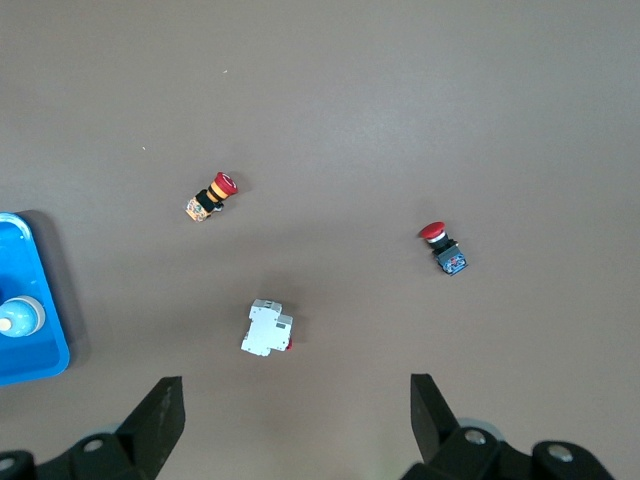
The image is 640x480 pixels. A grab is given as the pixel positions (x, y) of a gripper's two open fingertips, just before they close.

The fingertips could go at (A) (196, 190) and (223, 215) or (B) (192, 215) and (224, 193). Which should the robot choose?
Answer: A

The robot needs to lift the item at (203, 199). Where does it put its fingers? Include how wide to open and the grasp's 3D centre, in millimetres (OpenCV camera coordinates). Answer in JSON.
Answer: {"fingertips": [[200, 184], [227, 213]], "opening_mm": 59, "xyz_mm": [-162, -65, 582]}

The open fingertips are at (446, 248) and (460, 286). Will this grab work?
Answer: No

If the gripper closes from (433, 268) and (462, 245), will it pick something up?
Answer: Yes

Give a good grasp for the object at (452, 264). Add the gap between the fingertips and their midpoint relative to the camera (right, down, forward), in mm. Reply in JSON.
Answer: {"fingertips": [[426, 256], [459, 237]], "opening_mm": 58, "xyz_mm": [185, 8, 592]}

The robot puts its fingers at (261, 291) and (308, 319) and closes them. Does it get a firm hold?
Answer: No

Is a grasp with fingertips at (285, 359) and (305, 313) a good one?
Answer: No

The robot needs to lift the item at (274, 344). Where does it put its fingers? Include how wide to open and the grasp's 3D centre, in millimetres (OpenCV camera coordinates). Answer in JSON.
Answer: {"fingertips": [[246, 319], [297, 332]], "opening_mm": 84, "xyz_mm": [-80, 134, 615]}

